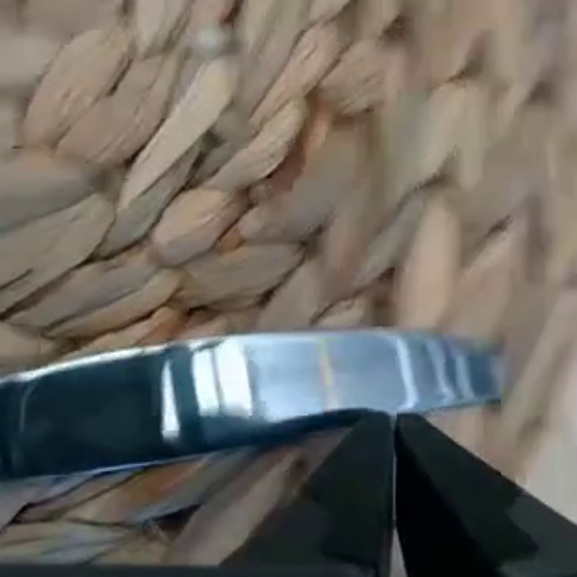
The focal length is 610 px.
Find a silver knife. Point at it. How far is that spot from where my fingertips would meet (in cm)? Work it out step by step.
Where the fingertips would meet: pixel (394, 439), depth ≈ 10.9 cm
Silver knife: pixel (115, 418), depth ≈ 9.7 cm
Ahead = object depth − fingertip depth = 9.7 − 10.9 = -1.2 cm
Right of the fingertips ≈ -4.6 cm
Down from the fingertips ≈ -0.5 cm
Straight-line distance = √(ahead² + right² + down²) = √((-1.2)² + (-4.6)² + (-0.5)²) = 4.8 cm
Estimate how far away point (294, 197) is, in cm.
11.5
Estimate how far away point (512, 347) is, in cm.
13.4
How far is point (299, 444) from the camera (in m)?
0.111
